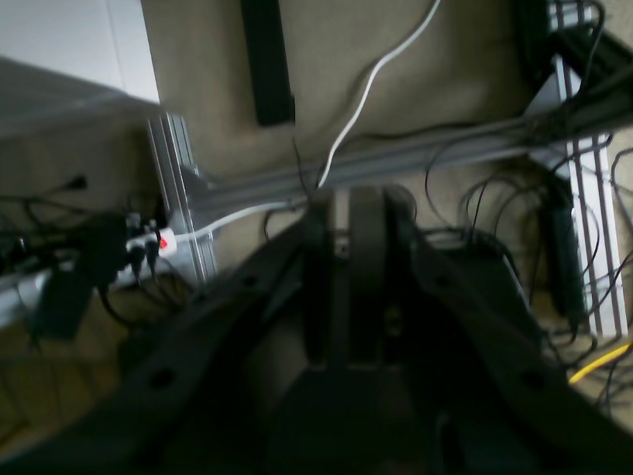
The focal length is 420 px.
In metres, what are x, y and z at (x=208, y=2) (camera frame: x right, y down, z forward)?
(-0.233, -0.514, 0.947)

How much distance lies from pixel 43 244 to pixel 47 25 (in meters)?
0.657

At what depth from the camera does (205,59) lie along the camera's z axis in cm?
97.1

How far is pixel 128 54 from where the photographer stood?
0.933 meters

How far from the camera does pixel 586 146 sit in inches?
27.35

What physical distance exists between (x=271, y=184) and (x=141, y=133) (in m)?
0.371

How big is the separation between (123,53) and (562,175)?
907mm

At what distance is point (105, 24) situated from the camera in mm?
881

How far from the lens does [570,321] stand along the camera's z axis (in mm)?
741

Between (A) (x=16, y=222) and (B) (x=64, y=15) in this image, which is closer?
(B) (x=64, y=15)

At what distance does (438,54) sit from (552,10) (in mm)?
204

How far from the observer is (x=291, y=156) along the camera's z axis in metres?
0.933

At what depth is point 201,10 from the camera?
37.65 inches

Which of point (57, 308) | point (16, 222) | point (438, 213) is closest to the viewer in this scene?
point (57, 308)

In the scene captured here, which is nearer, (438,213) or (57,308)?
(57,308)

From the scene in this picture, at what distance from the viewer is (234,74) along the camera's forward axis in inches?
37.44

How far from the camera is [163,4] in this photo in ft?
3.239

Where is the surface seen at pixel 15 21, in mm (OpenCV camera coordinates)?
(-468, -338, 696)

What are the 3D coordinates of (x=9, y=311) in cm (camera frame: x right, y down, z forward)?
(-41.4, 10.1, 60.4)

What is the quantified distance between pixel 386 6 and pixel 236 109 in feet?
1.259

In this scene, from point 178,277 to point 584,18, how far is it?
3.131ft

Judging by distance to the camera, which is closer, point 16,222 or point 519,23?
point 519,23

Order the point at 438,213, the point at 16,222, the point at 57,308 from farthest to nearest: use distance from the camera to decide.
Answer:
the point at 16,222
the point at 438,213
the point at 57,308
